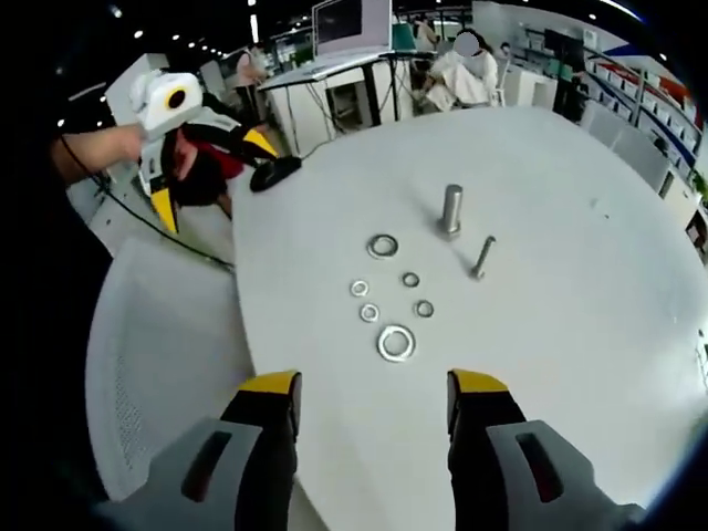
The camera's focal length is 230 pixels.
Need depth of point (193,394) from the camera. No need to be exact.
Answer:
Approximately 7 inches.
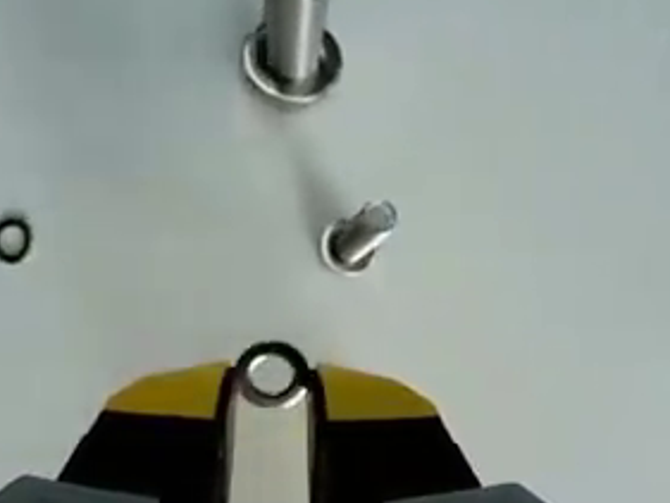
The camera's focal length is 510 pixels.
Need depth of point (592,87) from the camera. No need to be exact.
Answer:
Approximately 8 inches.
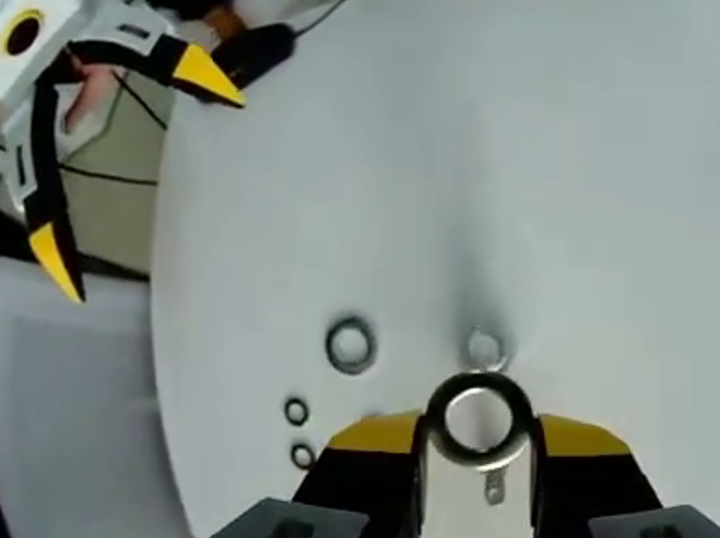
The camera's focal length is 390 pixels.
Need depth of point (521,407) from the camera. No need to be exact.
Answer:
Approximately 5 inches.
